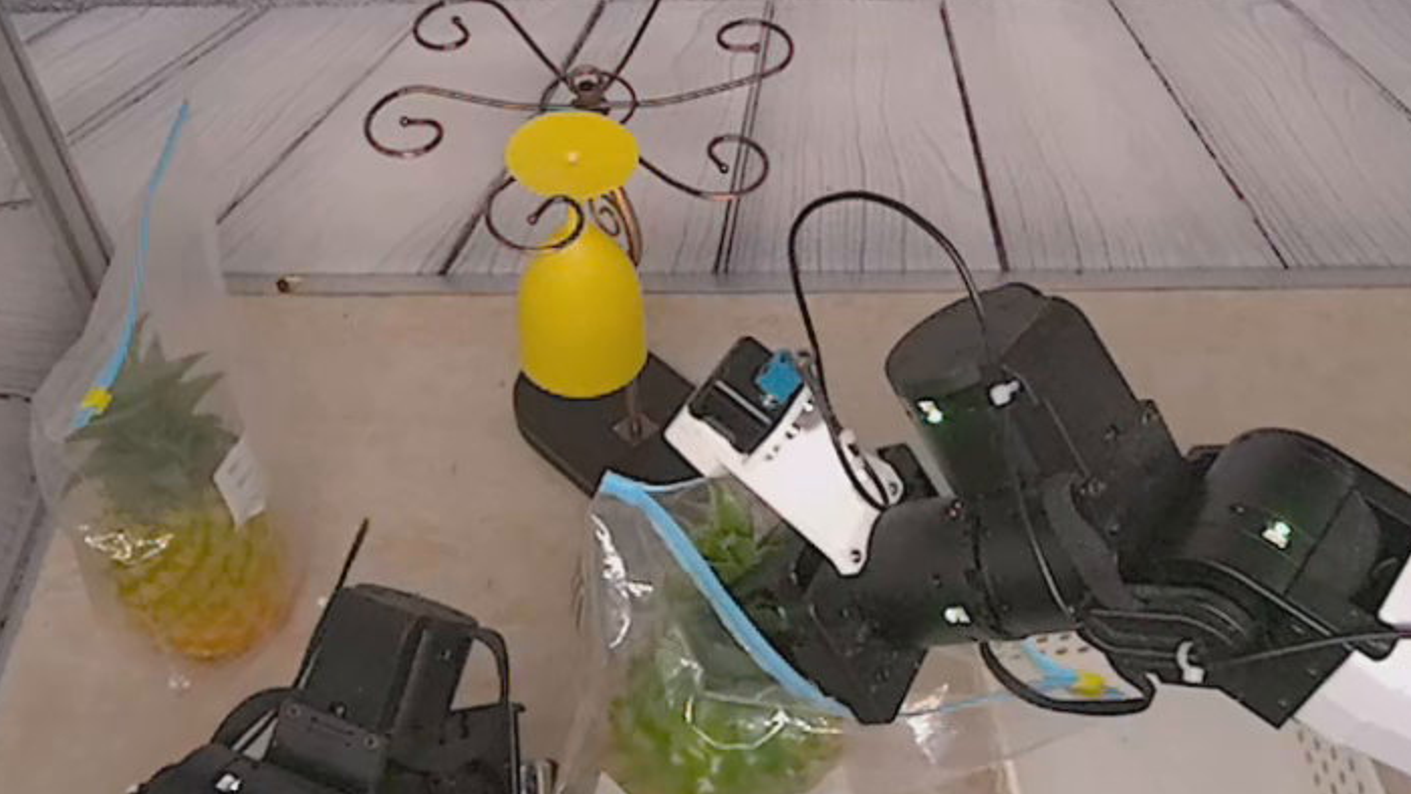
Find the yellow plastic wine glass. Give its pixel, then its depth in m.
(581, 297), 0.897 m
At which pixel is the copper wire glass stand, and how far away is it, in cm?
(595, 418), 111.8 cm
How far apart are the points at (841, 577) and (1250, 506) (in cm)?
16.0
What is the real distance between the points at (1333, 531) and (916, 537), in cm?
15.3
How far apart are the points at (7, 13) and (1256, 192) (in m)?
0.946
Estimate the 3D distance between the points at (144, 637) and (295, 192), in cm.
39.6
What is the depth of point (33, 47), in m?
1.100
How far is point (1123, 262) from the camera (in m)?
1.272
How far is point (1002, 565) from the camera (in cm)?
53.9
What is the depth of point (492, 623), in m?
0.679
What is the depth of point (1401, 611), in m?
0.456
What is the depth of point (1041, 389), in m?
0.483
